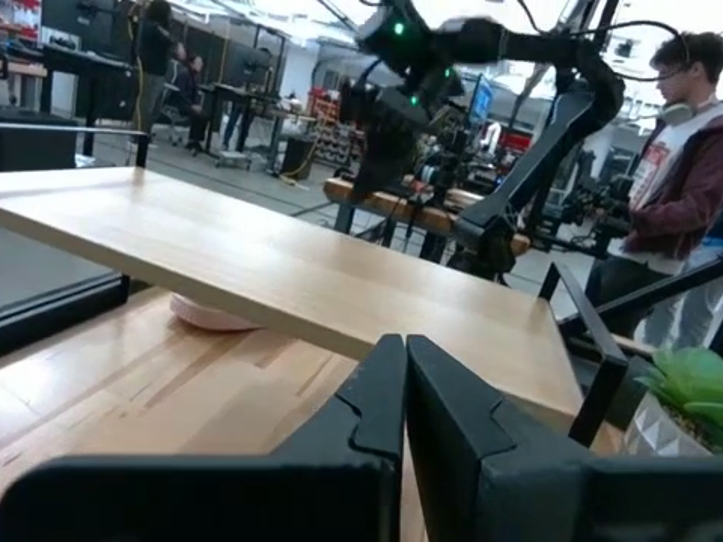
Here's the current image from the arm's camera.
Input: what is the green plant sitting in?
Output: a whitish pot
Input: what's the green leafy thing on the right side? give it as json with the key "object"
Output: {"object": "plant"}
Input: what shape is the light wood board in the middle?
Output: it's a flat rectangle.
Input: Tell me how far it is between the table at column 470, row 324 and the point at column 445, row 500. Tell me briefly.
Output: Approximately 9.3 inches.
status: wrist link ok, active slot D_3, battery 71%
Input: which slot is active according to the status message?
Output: slot D_3
Input: How far is the table at column 470, row 324 from where the picture was taken? Tell me briefly.
Output: Its depth is about 12.0 inches.
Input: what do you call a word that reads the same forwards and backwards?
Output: it's called a palindrome.
